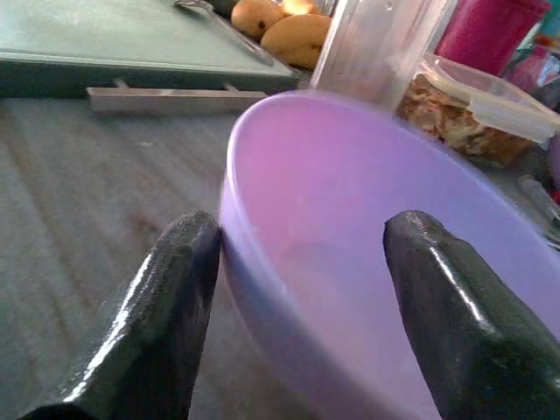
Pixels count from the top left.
Seen from the camera, point column 409, row 136 lies further off than point column 493, row 288 by about 10.5 cm.
The distance from the camera to point column 475, row 99 exceeds that to point column 426, row 235 by 21.8 cm.
Point column 409, row 136 and point column 448, row 175 are 2.5 cm apart.
